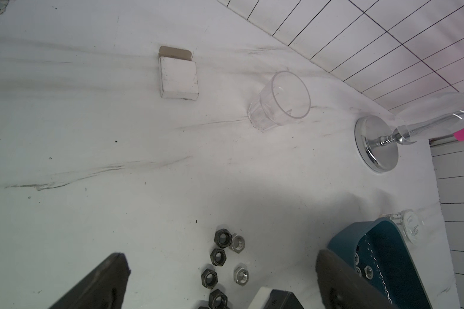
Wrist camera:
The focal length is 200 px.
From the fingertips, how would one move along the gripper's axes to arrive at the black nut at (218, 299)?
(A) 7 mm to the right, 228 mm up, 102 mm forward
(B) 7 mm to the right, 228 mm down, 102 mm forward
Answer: (B) 7 mm to the right, 228 mm down, 102 mm forward
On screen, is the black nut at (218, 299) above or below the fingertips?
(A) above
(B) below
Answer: (B) below
